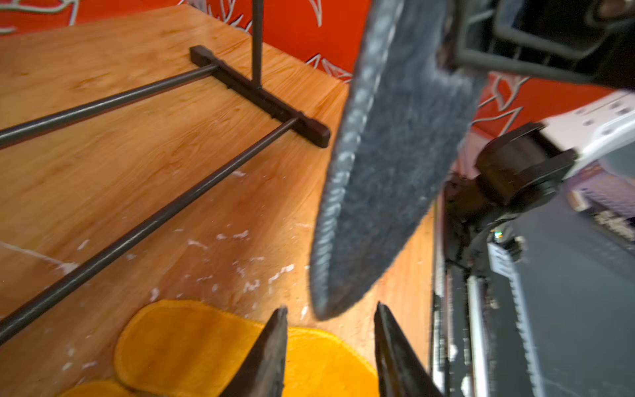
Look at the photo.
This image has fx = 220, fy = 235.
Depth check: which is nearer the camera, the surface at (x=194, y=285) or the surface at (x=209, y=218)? the surface at (x=194, y=285)
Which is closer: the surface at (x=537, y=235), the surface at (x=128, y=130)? the surface at (x=128, y=130)
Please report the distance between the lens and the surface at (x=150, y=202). ~0.249 metres
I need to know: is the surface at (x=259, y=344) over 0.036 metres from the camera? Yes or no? yes
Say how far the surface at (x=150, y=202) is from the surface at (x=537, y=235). ~0.595 metres
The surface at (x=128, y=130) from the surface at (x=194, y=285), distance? ~0.230 metres
